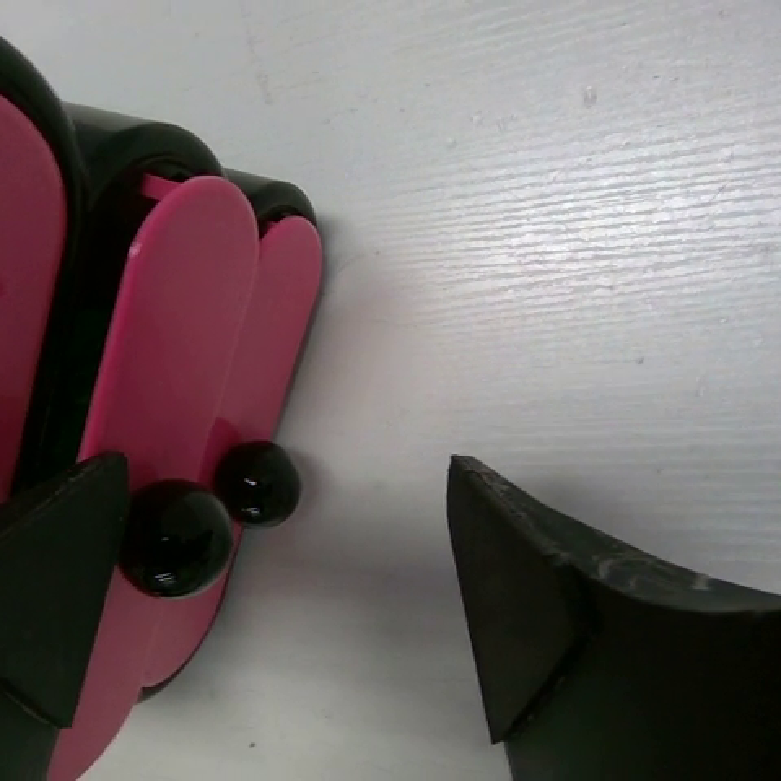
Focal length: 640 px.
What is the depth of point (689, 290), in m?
0.193
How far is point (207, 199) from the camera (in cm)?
15.0
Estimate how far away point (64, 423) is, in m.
0.144
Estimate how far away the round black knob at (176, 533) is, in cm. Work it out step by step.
True size ≈ 2.9 cm
Edge pixels: (176, 480), (176, 596)
Size in the image = 596 - 480 = 116 px
Depth = focal length * true size / size in the image = 640 * 2.9 / 116 = 16.0 cm
